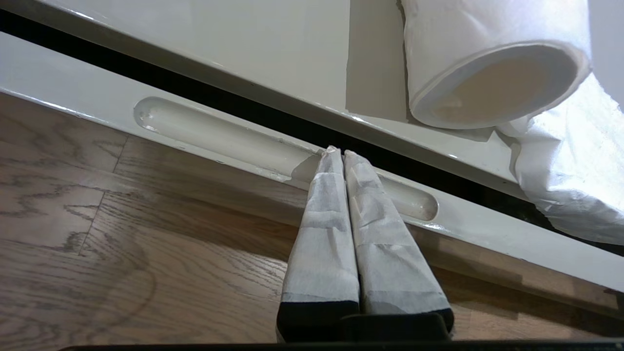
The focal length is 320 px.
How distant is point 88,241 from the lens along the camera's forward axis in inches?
22.38

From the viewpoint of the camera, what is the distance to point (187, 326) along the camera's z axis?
2.033 ft

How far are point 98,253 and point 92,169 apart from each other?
155 millimetres

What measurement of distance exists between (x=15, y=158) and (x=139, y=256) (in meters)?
0.27

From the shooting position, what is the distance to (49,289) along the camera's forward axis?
1.853 feet

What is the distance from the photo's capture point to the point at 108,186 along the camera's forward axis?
0.58 meters

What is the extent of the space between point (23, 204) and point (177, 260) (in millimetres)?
280

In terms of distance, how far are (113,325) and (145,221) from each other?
0.20 m

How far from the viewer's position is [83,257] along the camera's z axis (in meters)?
0.57

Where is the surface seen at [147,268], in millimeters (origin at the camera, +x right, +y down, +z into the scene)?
(-310, 168, 592)

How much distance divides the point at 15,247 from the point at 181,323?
32.1cm

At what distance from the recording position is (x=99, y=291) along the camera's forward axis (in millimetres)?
580

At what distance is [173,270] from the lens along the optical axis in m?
0.61

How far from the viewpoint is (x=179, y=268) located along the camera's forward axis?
0.61 metres

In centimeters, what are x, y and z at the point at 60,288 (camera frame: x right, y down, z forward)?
(-45.7, 19.8, 56.8)

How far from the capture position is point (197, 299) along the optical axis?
2.052ft

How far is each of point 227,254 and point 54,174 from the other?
339 mm

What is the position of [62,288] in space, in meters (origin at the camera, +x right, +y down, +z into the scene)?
(-0.454, 0.198, 0.569)
